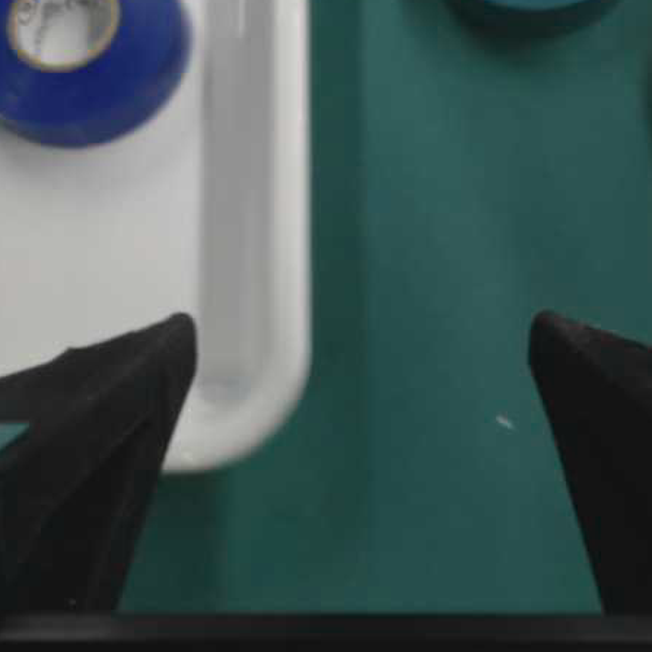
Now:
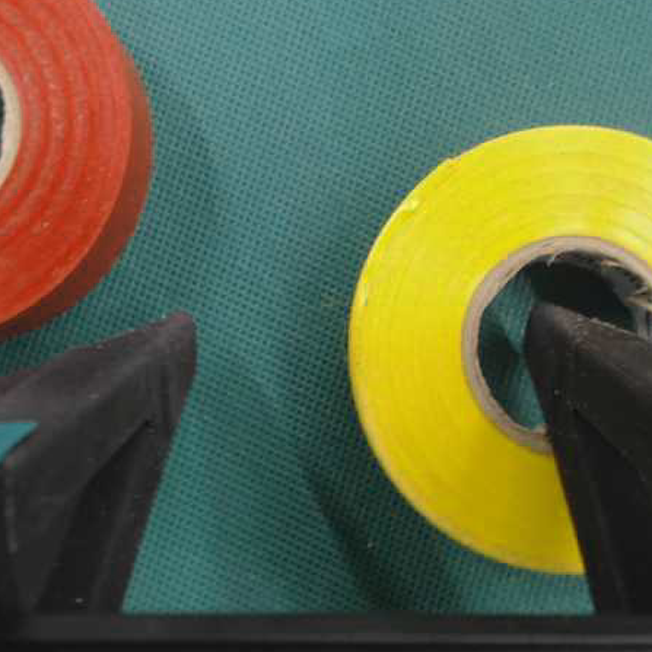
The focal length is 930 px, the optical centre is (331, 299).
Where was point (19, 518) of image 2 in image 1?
on the gripper
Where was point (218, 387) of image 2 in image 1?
out of view
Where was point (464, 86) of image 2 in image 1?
out of view
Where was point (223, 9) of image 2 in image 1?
out of view
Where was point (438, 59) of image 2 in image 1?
out of view
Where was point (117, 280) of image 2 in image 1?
out of view
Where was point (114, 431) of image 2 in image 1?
on the gripper
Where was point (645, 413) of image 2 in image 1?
on the gripper
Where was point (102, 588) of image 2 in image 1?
on the gripper
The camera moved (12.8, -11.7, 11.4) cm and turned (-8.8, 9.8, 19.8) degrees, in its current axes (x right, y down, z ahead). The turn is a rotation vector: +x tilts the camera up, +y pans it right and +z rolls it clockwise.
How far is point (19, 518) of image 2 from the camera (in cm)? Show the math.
In image 1: it moves with the camera, so can't triangulate
Depth ≈ 9.7 cm
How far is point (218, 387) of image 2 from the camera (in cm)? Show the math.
In image 1: out of view, so can't triangulate
Depth ≈ 17.2 cm
